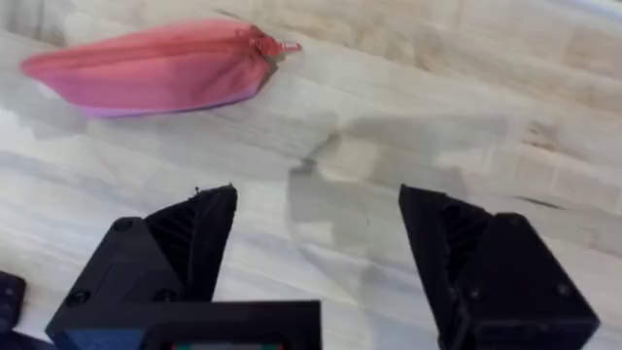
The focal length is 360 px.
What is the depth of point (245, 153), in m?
0.408
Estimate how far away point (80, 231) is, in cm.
43.0
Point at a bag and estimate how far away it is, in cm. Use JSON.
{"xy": [155, 67], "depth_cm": 32.4}
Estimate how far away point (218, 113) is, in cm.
40.7
